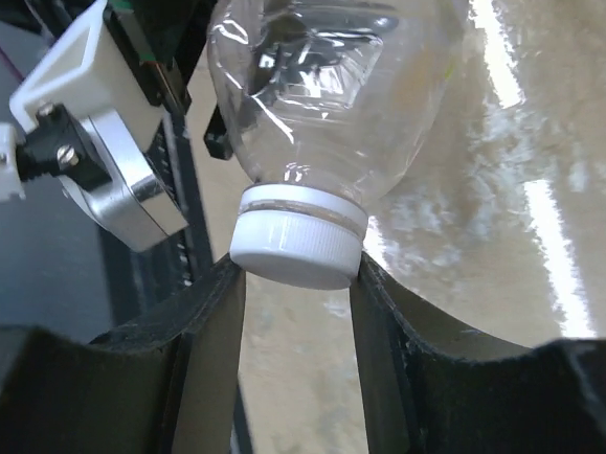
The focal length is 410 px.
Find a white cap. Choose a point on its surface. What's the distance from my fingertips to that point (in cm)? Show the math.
Where the fingertips would meet: at (298, 259), depth ~ 14.9 cm
White cap: at (307, 247), depth ~ 11.5 cm
Ahead = object depth - fingertip depth = 11.5 - 14.9 = -3.4 cm
Right of the fingertips ~ 0.3 cm
Down from the fingertips ~ -0.7 cm
Straight-line distance = sqrt(ahead**2 + right**2 + down**2) = sqrt((-3.4)**2 + 0.3**2 + (-0.7)**2) = 3.5 cm
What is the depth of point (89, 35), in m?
0.132
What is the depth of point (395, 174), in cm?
13.6
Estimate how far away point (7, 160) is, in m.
0.109
